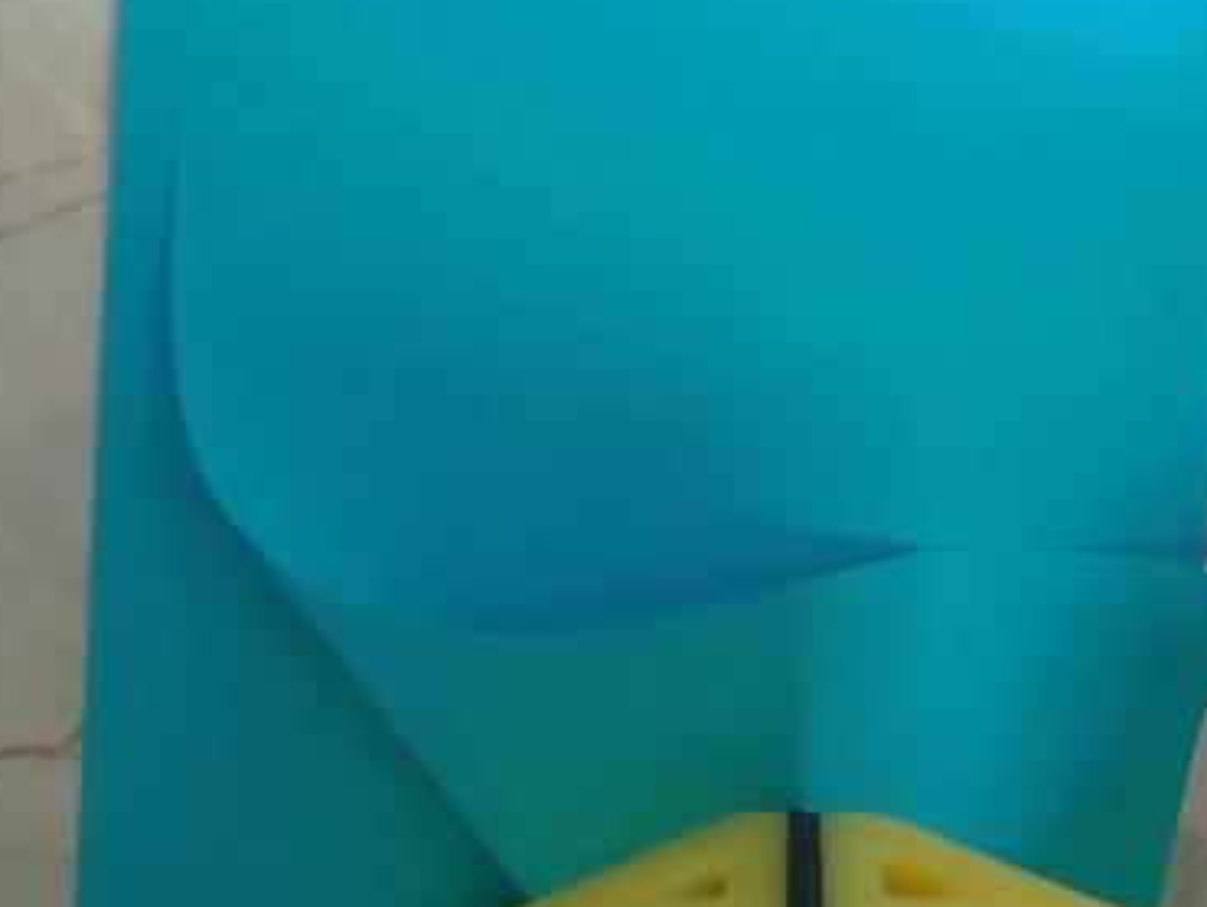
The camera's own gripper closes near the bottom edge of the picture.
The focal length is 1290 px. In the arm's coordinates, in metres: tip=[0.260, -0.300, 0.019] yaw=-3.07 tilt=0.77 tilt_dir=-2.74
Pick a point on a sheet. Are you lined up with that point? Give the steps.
Sheet: at (748, 102)
Where the gripper would land if lowered straight down: (782, 869)
Offset right in the picture ≈ -0.003 m
Offset up in the picture ≈ 0.055 m
Picture right, in the arm's axes = (cos(yaw), sin(yaw)) = (cos(-3.07), sin(-3.07)) = (-0.997, -0.072)
Picture up, in the arm's axes = (-sin(yaw), cos(yaw)) = (0.072, -0.997)
Move = offset right × picture right + offset up × picture up = -0.003 × (-0.997, -0.072) + 0.055 × (0.072, -0.997) = (0.007, -0.055) m
Target = tip + move = (0.260, -0.300) + (0.007, -0.055) = (0.267, -0.355) m
Length of the move = √(0.007² + (-0.055)²) = 0.055 m
Lined up (within 0.02 m)? 0.055 ≥ 0.02, so no
